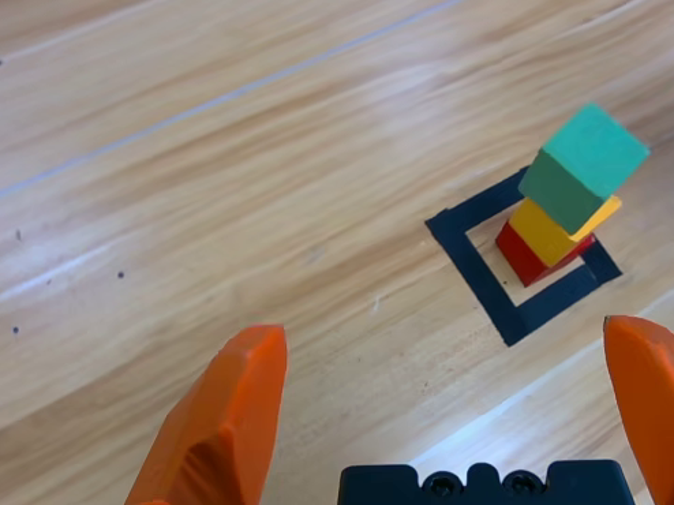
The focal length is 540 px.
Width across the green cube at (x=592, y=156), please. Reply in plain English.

Around 55 millimetres, I'd say.

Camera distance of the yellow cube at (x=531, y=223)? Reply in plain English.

About 314 millimetres.

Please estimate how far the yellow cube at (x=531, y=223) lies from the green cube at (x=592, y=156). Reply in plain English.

I get 62 millimetres.

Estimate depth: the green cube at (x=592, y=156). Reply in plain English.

That's 260 millimetres.

